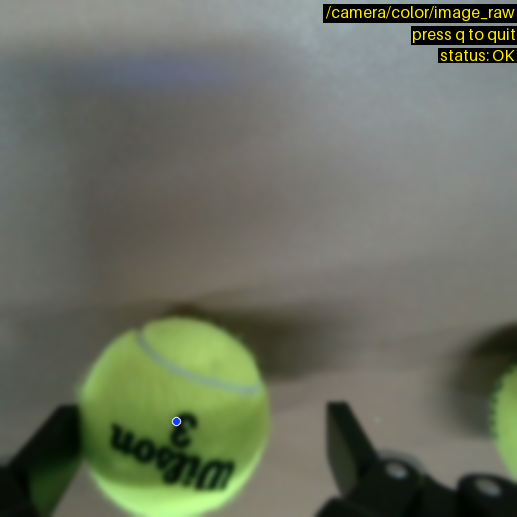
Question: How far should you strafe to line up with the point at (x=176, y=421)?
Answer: Left: 0.6 cm

